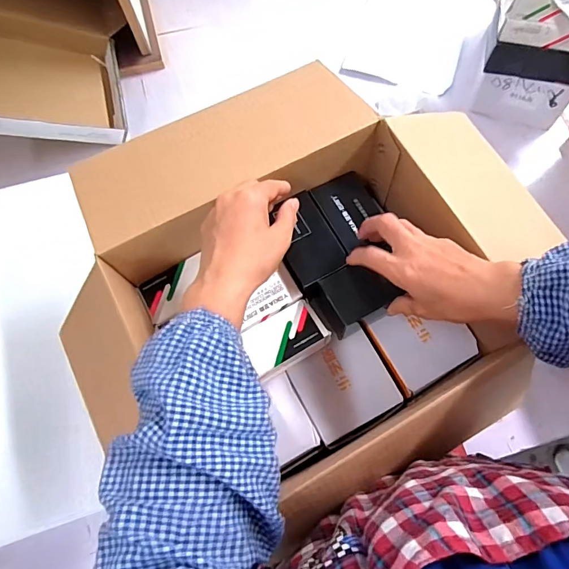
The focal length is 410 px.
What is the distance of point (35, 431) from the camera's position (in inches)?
21.45

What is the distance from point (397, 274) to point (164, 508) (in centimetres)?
24.7

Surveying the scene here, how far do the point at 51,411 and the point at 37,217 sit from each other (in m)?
0.29

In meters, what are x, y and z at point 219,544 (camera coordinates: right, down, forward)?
(-0.040, 0.165, 0.259)

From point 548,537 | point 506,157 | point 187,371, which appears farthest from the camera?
point 506,157

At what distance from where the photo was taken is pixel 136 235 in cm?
39.4

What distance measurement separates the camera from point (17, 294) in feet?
1.93

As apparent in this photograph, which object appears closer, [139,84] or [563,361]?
[563,361]

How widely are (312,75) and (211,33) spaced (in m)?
0.51

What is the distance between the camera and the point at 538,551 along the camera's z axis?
194 millimetres

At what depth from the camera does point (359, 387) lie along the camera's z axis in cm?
43.5

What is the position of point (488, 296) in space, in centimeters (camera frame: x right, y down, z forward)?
(16.5, 1.0, 31.6)

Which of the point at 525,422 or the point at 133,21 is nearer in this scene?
the point at 525,422

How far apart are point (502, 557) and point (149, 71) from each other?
0.88 m

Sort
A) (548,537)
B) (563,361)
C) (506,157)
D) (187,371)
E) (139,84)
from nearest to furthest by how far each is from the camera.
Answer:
(548,537) < (187,371) < (563,361) < (506,157) < (139,84)

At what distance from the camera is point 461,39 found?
81.1 centimetres

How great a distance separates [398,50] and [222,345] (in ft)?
2.54

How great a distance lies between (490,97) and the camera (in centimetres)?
69.5

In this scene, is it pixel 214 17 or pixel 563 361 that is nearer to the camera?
pixel 563 361

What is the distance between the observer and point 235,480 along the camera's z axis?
0.855ft

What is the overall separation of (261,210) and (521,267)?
8.49 inches

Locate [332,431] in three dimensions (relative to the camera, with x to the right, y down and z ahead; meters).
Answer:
(0.053, 0.155, 0.421)

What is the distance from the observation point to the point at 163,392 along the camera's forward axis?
262 millimetres
